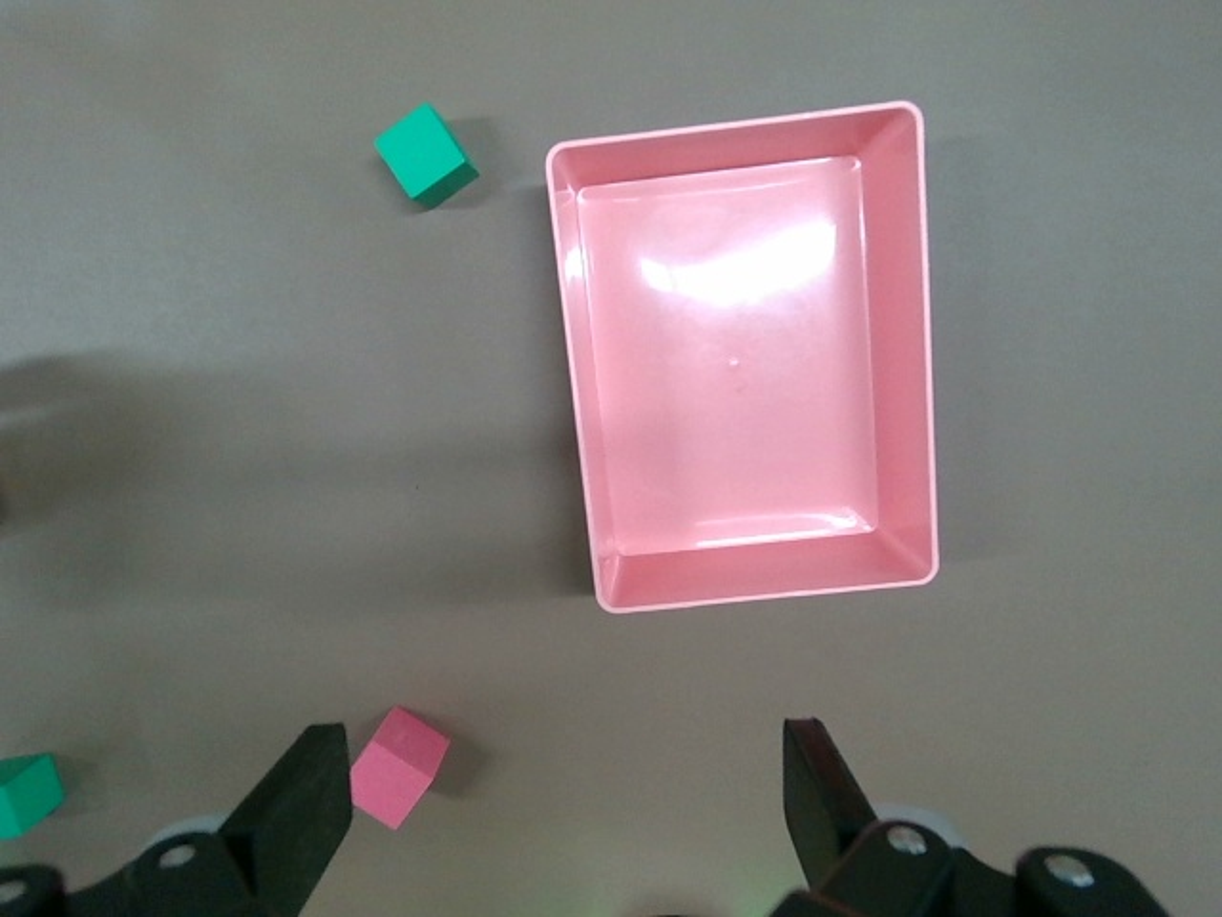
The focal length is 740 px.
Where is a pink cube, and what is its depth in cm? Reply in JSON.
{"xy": [396, 765], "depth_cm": 60.8}
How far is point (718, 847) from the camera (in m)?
0.68
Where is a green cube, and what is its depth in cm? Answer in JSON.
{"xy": [417, 148], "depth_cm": 52.6}
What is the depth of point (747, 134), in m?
0.49
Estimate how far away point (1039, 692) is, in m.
0.63
